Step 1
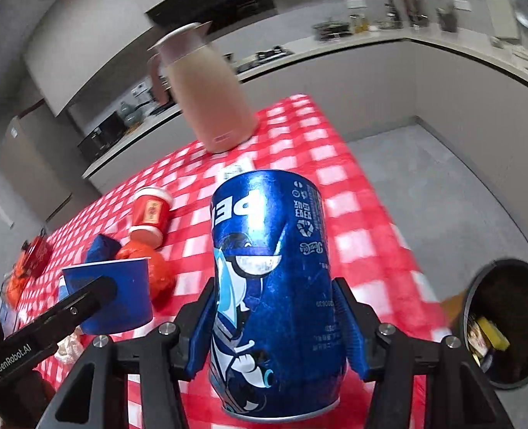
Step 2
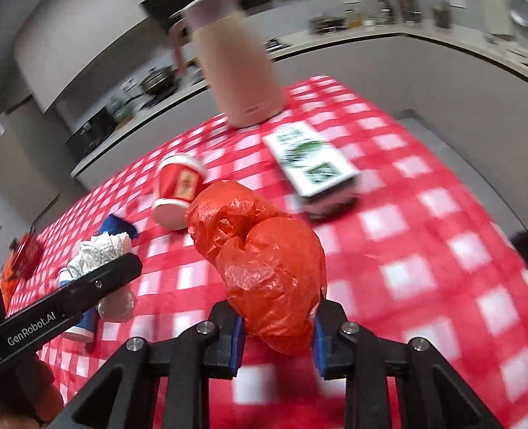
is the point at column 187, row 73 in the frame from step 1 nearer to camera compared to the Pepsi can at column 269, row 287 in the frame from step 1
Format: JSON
{"result": false}

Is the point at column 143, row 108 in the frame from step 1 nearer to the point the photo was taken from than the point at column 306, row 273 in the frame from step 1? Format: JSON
{"result": false}

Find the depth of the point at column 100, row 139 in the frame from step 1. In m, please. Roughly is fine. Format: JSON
{"result_m": 1.74}

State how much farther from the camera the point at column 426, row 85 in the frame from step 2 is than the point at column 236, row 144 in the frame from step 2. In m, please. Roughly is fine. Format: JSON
{"result_m": 0.83}

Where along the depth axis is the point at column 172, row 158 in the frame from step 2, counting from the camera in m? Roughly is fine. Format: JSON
{"result_m": 0.29}

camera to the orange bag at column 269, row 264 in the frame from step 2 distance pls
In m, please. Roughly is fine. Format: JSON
{"result_m": 0.09}

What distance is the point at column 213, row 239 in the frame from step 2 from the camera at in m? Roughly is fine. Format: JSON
{"result_m": 0.12}

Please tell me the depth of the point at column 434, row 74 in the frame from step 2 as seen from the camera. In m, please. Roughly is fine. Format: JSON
{"result_m": 1.07}

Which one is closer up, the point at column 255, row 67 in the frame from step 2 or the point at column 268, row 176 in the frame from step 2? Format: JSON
{"result": "point at column 268, row 176 in the frame from step 2"}

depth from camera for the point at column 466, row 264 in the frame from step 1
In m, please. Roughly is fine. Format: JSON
{"result_m": 0.82}

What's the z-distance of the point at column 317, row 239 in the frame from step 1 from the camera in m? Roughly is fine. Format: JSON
{"result_m": 0.11}

